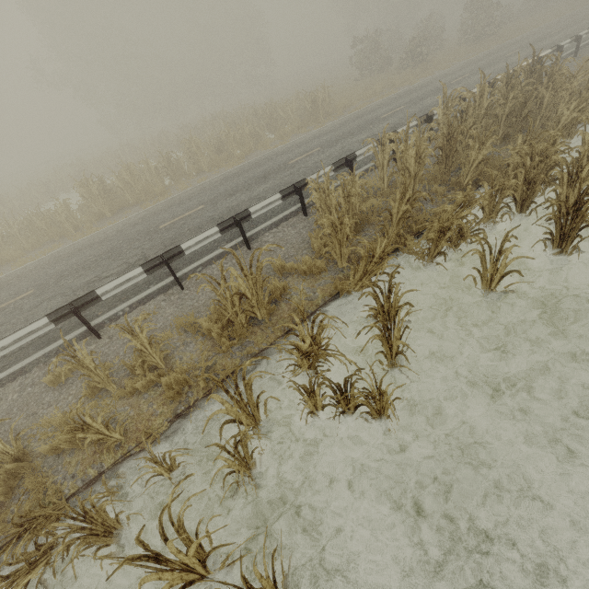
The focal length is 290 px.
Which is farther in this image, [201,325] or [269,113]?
[269,113]

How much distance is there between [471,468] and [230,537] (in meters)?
3.18

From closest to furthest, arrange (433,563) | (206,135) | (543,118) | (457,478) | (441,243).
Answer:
(433,563)
(457,478)
(441,243)
(543,118)
(206,135)

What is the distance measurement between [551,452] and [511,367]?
124 centimetres

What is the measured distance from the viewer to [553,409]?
13.0 feet

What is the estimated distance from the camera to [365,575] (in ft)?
10.5

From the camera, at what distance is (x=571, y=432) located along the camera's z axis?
3715 mm

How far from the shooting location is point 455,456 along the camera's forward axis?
3.84 meters

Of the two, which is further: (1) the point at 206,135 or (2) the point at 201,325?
(1) the point at 206,135

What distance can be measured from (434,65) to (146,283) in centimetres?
2886

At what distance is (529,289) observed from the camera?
18.3 ft

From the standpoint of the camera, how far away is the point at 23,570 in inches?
125

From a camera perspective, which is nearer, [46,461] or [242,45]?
[46,461]

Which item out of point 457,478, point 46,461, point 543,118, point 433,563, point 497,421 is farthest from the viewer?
point 543,118

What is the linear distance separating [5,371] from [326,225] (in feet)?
25.3

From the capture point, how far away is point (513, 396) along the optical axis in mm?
4207

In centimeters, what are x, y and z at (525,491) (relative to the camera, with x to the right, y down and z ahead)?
(267, 227, 339)

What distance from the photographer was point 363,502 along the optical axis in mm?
3703

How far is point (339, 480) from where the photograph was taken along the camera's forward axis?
156 inches

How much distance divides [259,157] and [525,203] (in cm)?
1197

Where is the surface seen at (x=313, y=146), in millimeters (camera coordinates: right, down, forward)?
(859, -6724, 13406)

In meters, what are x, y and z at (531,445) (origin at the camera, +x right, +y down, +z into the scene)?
(2.99, 1.91, 3.71)
